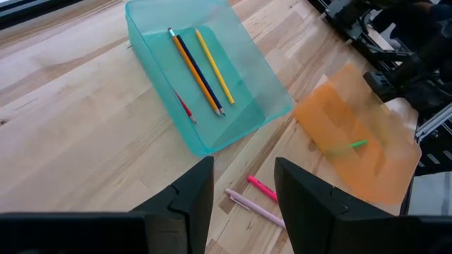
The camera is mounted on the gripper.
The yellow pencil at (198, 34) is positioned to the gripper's left.
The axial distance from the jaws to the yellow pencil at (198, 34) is 38cm.
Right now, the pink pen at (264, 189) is 29cm from the gripper tips.
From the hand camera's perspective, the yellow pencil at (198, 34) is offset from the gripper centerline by 8cm up.
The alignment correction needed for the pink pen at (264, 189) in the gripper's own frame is 5cm right and 17cm down.
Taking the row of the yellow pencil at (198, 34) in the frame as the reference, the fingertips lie below it.
